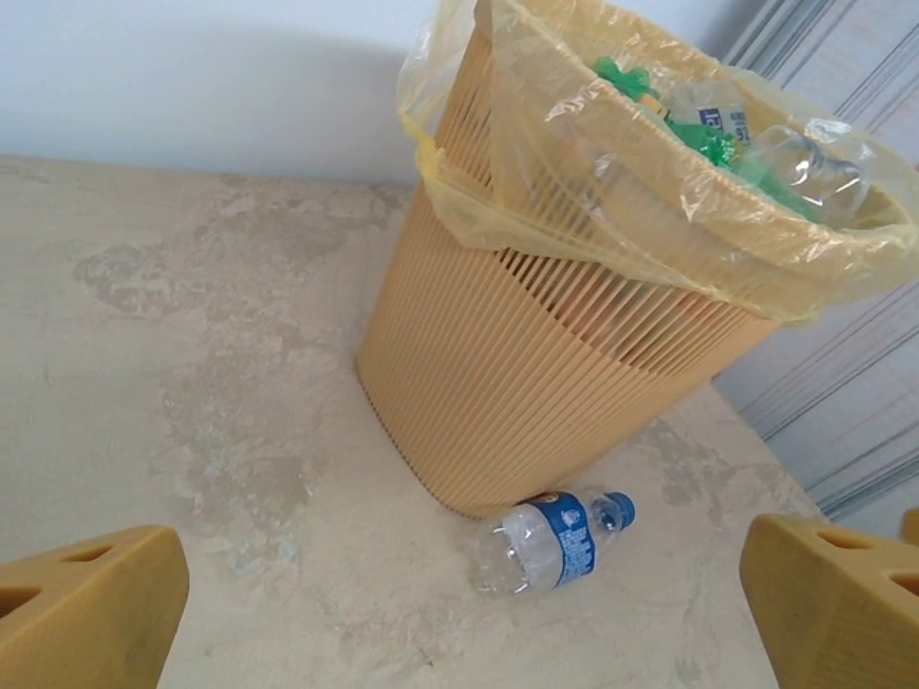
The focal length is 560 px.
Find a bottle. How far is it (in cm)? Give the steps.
Pixel: (547, 541)
Edge pixels: (534, 497), (569, 580)
Span in pixels = sqrt((569 - 534)**2 + (580 - 497)**2) = 90 px
Physical span ~ 6.1 cm
Depth = focal length * physical span / span in pixels = 560 * 6.1 / 90 = 38.0 cm
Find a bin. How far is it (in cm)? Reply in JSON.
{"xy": [509, 362], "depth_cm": 32.5}
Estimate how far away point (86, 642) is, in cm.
7.2
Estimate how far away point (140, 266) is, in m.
0.45
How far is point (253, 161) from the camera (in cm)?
60.0
